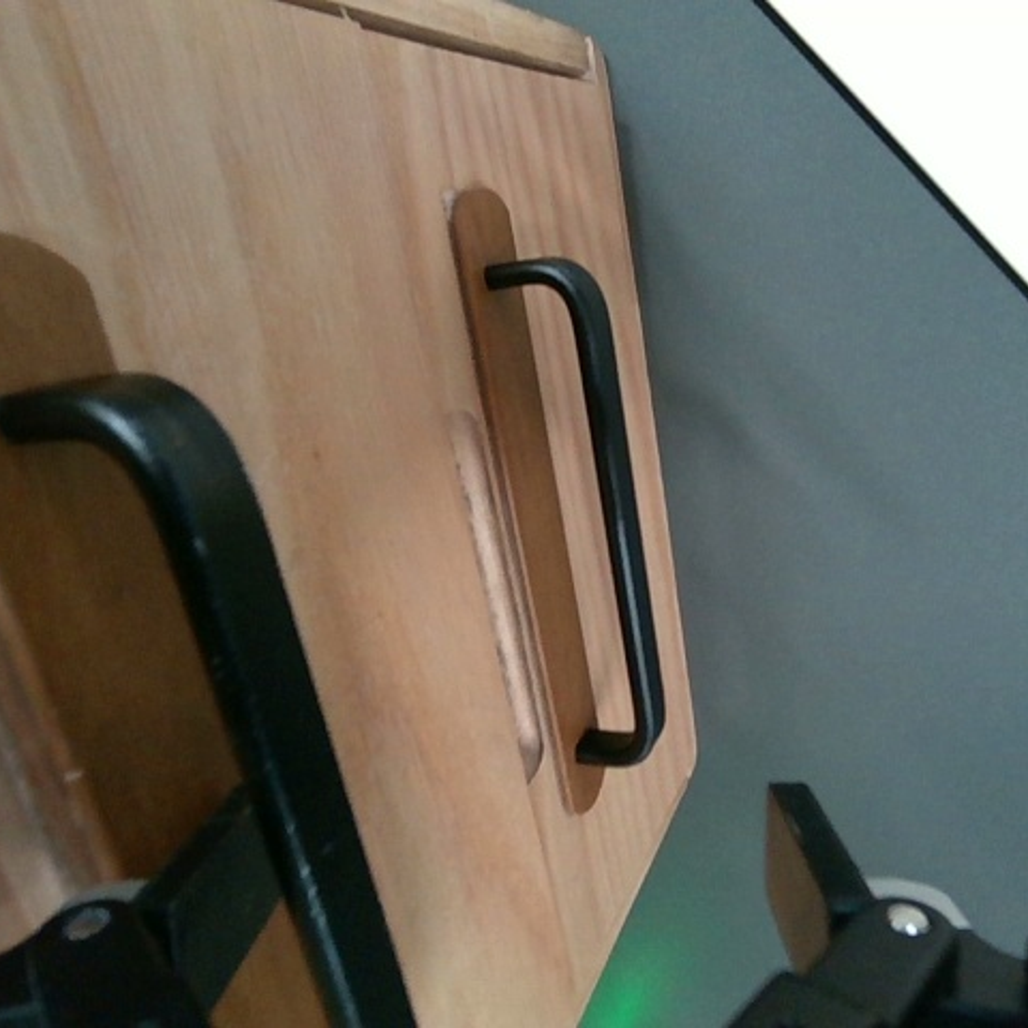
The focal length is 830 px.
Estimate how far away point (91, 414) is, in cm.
10.6
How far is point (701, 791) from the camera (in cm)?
44.1
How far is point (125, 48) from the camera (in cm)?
13.5
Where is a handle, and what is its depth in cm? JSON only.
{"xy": [178, 455], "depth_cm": 10.6}
